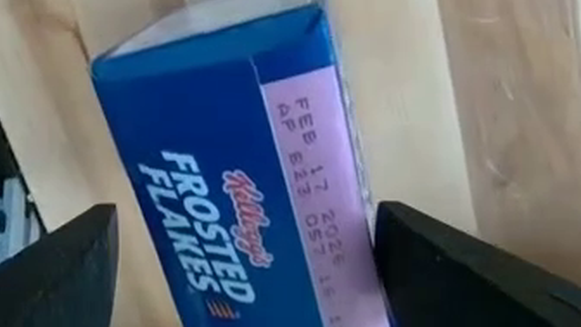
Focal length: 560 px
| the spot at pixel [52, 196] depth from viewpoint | 24.4 cm |
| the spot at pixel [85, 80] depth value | 22.1 cm |
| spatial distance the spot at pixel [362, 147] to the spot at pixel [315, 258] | 13.1 cm |
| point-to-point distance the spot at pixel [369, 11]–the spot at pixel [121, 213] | 13.6 cm |
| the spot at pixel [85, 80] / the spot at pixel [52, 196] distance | 6.0 cm |
